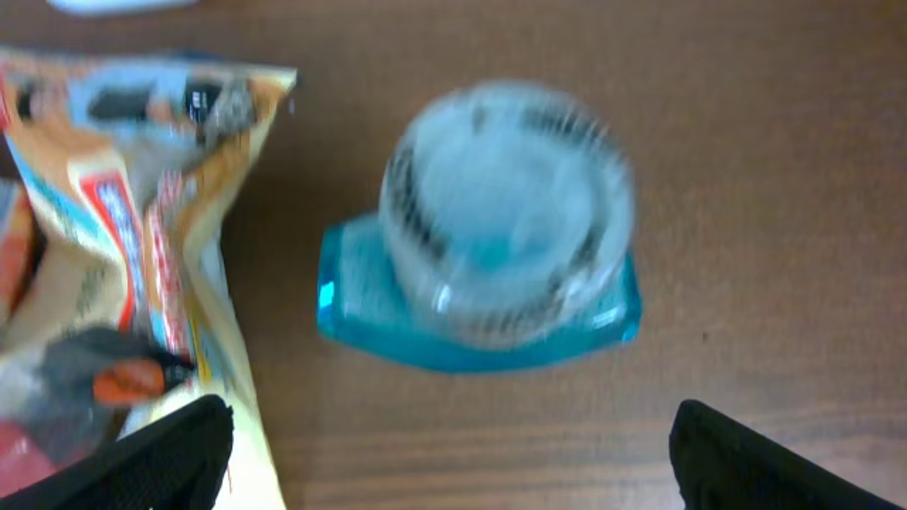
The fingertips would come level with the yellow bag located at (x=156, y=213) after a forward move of 7.8 centimeters.
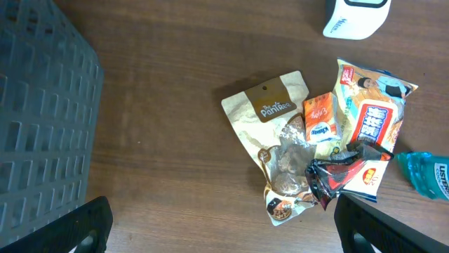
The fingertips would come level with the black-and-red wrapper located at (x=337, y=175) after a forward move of 20.6 centimeters.
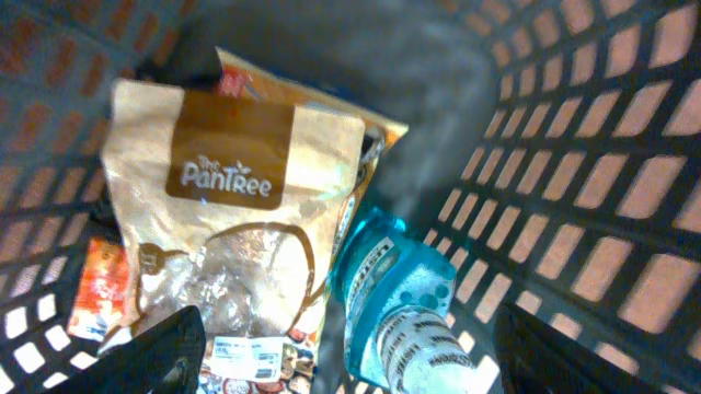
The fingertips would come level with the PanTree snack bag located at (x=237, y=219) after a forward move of 12.1 centimeters.
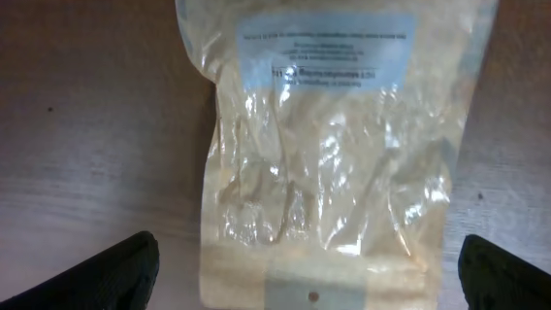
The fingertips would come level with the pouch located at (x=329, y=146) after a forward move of 9.3 centimeters.
